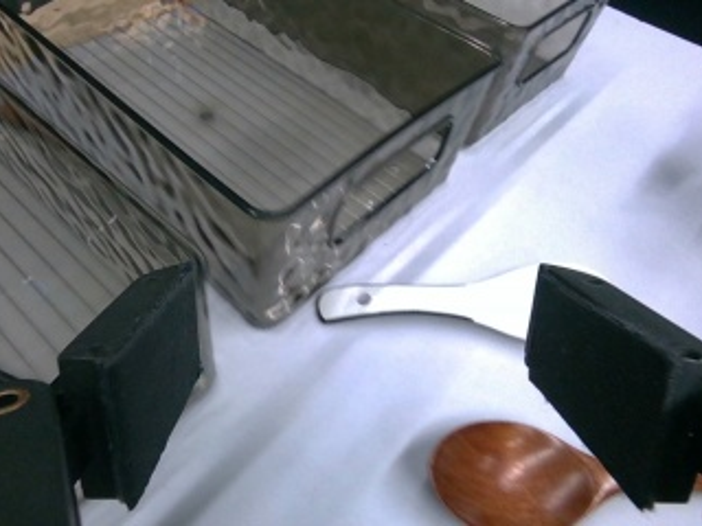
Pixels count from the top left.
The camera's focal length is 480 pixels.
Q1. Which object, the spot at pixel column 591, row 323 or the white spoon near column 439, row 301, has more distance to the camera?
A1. the white spoon near column 439, row 301

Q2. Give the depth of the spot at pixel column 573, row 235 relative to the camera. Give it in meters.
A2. 0.275 m

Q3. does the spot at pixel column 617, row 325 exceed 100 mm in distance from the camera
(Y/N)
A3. N

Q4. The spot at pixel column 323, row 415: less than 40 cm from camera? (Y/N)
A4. Y

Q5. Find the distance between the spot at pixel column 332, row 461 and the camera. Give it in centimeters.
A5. 18.2 cm

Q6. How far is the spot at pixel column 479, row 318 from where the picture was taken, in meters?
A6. 0.217 m

